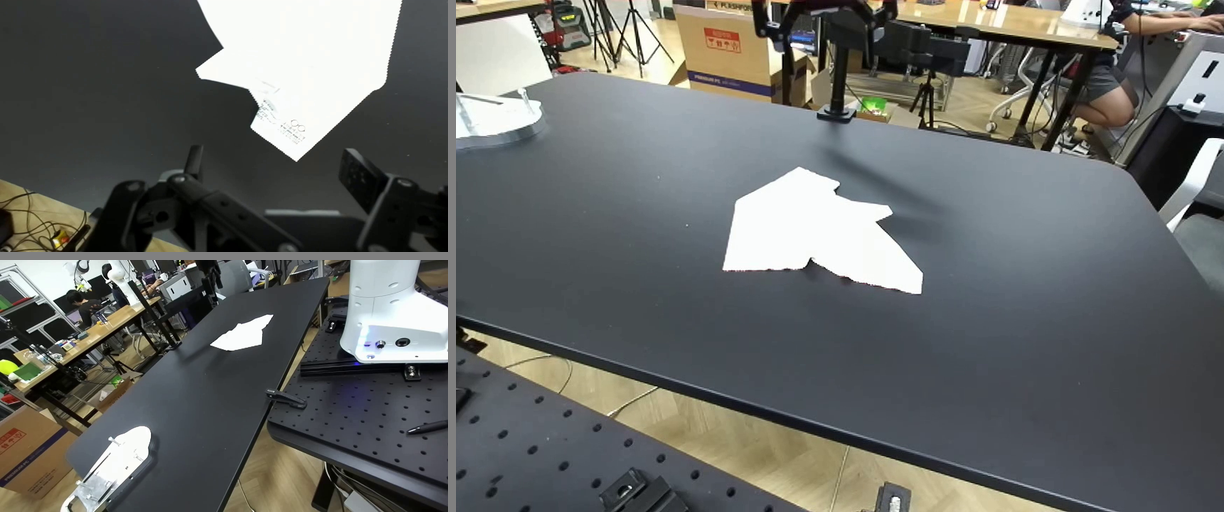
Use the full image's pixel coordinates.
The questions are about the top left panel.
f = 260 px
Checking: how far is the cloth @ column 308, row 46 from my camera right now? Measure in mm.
308
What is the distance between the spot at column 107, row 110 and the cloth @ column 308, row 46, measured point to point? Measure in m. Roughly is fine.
0.31
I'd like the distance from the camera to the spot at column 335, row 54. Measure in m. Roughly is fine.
0.31
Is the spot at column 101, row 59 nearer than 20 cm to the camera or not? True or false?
false
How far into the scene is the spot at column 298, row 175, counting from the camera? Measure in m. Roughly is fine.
0.39
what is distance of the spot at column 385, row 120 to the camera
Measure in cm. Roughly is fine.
33
